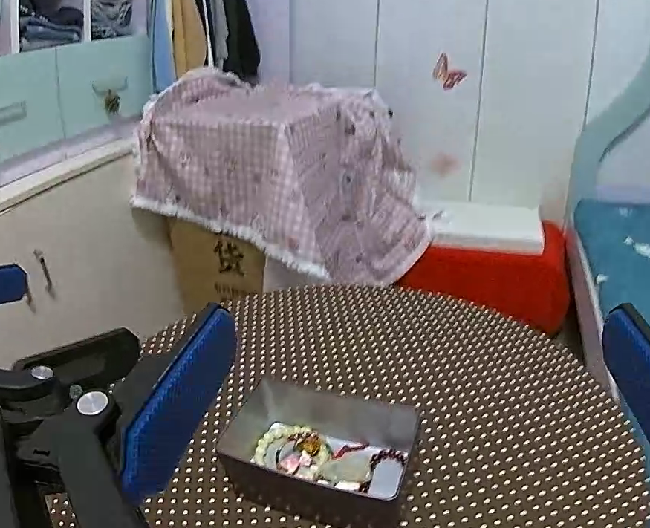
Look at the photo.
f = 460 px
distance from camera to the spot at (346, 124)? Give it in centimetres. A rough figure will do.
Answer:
Roughly 133 cm from the viewpoint.
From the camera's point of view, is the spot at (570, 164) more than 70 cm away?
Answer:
yes
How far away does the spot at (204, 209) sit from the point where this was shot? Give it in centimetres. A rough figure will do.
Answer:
It's 123 cm away.
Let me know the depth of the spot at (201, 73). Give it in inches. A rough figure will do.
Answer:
52 in.
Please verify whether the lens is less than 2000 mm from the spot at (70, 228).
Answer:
yes
